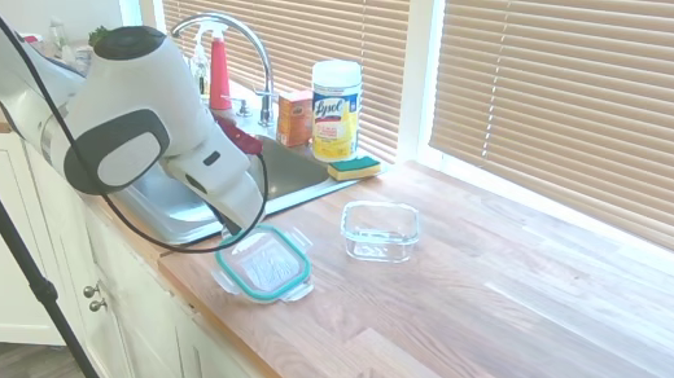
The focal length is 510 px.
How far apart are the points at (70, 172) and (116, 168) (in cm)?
4.2
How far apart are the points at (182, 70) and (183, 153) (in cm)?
9.9
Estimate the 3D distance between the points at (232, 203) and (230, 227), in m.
0.16
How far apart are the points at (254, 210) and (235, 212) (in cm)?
3.0
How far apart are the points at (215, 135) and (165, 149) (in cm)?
8.4
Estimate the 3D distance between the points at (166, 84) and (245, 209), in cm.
17.8
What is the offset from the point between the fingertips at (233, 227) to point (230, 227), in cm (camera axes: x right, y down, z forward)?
-0.2, 0.0, -2.4
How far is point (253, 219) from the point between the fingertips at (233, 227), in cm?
15.3
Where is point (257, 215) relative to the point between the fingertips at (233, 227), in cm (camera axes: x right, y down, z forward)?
5.2, -1.6, -14.4
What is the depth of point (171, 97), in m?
0.54
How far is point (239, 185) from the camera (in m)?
0.62
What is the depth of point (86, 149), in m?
0.49
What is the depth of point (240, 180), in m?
0.62
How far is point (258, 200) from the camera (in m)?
0.64
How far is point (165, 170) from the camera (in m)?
0.63
